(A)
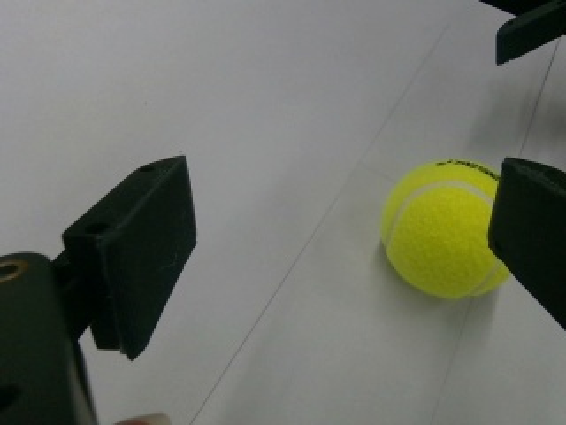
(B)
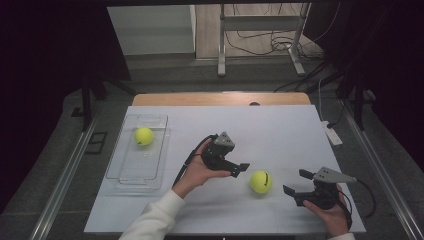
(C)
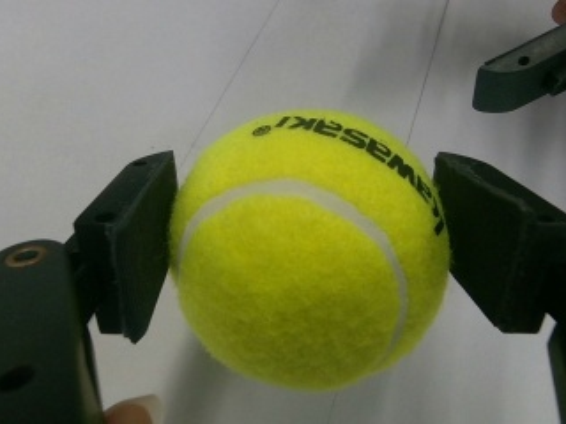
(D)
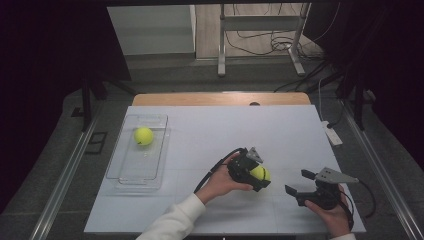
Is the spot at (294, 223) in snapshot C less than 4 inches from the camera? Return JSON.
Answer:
{"estimate": true}
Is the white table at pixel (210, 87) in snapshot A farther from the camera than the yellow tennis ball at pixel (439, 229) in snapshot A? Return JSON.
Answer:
{"estimate": true}
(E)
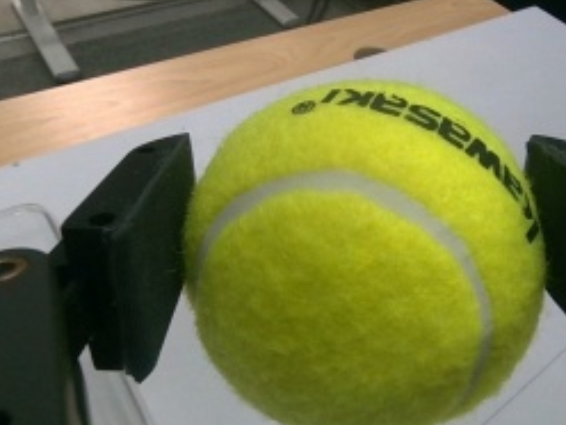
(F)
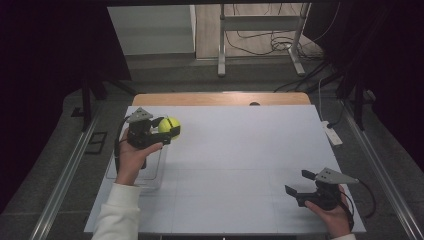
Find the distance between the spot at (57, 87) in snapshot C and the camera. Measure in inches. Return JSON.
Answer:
{"estimate_in": 6.8}
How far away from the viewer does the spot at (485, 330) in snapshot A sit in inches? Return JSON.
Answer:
{"estimate_in": 7.6}
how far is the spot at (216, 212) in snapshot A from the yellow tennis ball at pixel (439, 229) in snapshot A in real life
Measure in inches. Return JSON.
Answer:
{"estimate_in": 4.7}
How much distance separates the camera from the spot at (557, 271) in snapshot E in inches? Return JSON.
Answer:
{"estimate_in": 3.6}
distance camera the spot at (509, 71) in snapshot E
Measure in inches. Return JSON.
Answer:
{"estimate_in": 19.2}
